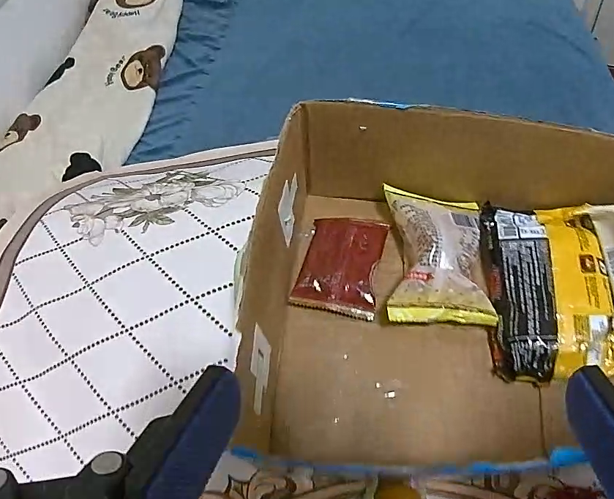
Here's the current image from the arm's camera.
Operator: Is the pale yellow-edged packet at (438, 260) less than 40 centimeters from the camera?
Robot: yes
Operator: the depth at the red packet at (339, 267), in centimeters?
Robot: 34 centimeters
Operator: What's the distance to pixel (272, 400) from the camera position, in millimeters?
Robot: 295 millimeters
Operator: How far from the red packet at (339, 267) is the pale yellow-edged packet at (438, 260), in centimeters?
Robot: 8 centimeters
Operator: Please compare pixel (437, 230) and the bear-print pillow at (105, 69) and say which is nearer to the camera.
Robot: pixel (437, 230)
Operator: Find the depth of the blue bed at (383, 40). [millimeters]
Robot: 995 millimeters
